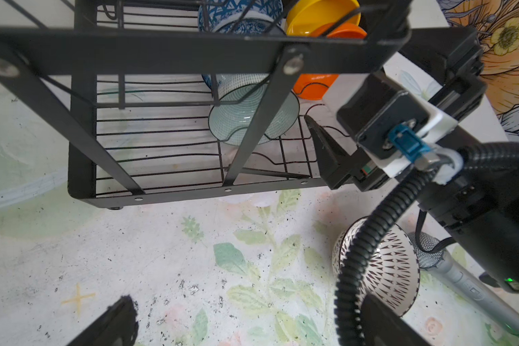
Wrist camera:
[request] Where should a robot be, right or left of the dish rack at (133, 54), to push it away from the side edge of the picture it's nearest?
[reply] Left.
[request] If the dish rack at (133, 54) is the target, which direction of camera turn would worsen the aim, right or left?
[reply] Right.
